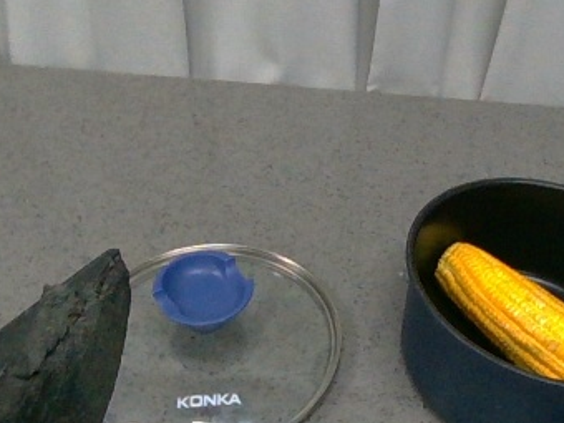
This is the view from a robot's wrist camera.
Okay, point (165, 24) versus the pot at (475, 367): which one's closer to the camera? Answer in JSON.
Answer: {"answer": "pot at (475, 367)"}
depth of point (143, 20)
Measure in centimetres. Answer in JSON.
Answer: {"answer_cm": 69.4}
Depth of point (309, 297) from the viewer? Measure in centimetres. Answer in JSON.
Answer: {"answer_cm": 47.3}
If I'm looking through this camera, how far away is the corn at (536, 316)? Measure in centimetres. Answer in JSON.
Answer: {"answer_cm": 38.1}
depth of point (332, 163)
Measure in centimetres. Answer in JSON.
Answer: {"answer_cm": 60.5}
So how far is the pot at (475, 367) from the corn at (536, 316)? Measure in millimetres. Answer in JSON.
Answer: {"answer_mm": 69}
